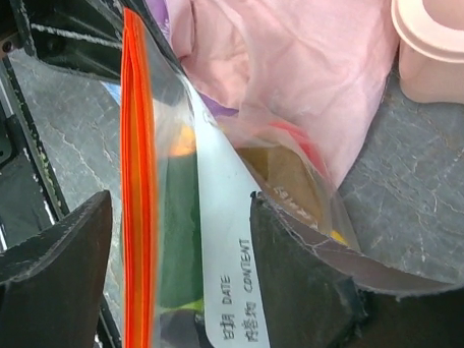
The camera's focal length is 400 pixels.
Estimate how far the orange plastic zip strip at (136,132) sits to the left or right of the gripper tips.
Something like 1.7 centimetres to the left.
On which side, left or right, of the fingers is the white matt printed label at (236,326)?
right
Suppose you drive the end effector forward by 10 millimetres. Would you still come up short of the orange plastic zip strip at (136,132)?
Yes.
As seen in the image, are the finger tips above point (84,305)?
Yes.
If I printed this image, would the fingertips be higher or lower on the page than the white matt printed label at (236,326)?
In the image, the fingertips appear higher than the white matt printed label at (236,326).
